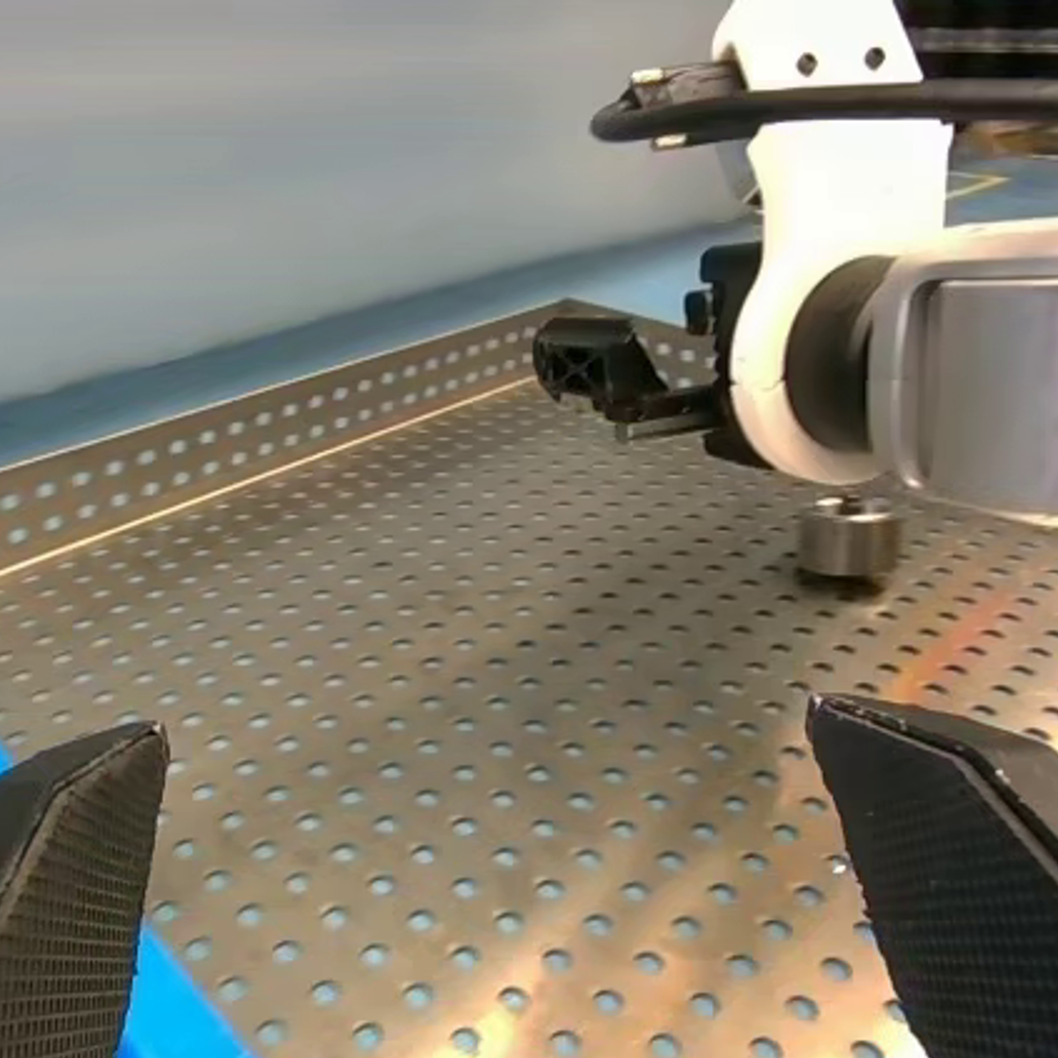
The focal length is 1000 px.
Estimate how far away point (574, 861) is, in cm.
25.4
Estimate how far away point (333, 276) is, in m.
0.609
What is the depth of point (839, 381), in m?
0.230
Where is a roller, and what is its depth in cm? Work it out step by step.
Position in the image: (841, 539)
Endpoints: (801, 537), (901, 537)
Span in the image = 901 − 801 = 100 px
Real span ≈ 3.4 cm
Distance from the camera = focal length × real span / span in the image = 1000 × 3.4 / 100 = 34.0 cm
